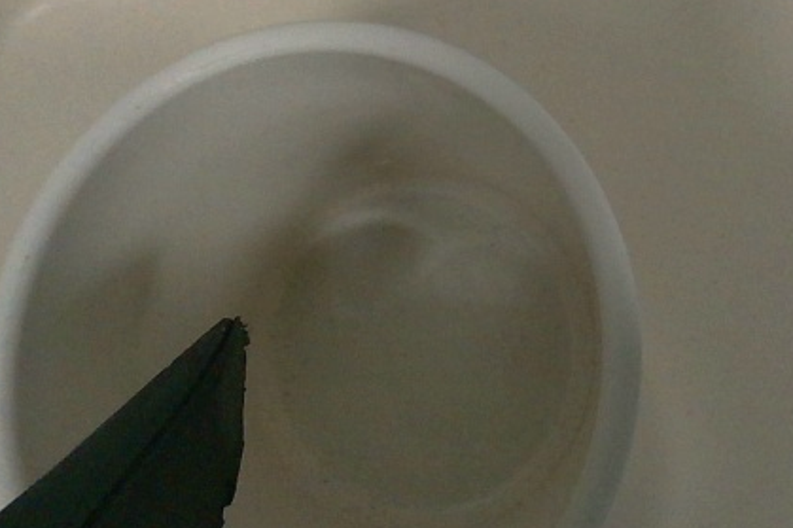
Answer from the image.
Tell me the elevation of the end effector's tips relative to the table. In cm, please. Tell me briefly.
I'd estimate 8.4 centimetres.
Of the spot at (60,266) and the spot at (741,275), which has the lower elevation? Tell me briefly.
The spot at (741,275) is lower.
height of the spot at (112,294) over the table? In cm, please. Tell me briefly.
It's 6.6 centimetres up.
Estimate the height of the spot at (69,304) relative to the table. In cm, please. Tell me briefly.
It's 7.6 centimetres up.
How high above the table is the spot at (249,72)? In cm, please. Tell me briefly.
Its height is 8.3 centimetres.
